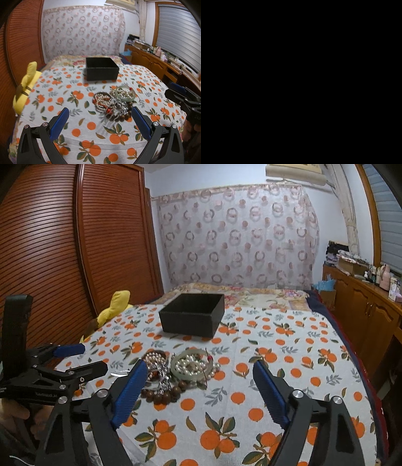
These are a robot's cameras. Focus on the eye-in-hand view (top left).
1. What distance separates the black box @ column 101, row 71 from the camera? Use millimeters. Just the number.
288
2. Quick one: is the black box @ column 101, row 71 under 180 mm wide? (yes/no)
yes
